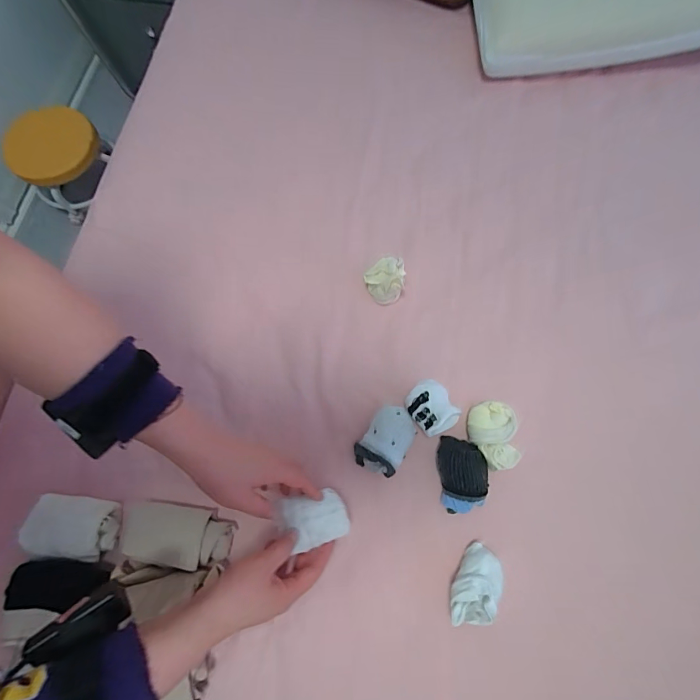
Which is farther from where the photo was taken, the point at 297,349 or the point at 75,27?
the point at 75,27

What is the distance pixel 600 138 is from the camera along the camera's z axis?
619 millimetres

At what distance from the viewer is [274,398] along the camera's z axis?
564 millimetres

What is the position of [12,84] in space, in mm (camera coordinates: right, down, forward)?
(-1171, -926, 1397)

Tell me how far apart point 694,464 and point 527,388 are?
0.807ft

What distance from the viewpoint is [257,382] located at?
1.877ft

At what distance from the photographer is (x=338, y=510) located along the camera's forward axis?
18.44 inches

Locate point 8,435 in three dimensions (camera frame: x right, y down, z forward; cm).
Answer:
(-47.3, 11.9, 57.1)

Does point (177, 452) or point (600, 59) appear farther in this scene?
point (600, 59)

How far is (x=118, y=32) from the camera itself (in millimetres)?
1182

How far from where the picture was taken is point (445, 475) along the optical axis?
48.7cm

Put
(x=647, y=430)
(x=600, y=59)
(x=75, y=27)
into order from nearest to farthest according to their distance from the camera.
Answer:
(x=647, y=430), (x=600, y=59), (x=75, y=27)

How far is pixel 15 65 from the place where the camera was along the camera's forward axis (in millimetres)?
1370

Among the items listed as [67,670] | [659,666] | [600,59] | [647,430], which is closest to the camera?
[67,670]

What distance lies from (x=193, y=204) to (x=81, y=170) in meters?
0.738

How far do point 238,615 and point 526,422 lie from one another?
0.466 meters

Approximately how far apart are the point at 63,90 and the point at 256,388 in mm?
1522

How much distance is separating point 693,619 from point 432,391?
44.4 centimetres

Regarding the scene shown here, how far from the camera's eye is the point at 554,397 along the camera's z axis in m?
0.606

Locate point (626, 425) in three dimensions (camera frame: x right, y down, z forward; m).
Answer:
(0.424, 0.115, 0.583)

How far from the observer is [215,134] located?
0.798 m

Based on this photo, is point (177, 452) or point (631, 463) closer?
point (177, 452)

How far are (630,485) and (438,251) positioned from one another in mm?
454
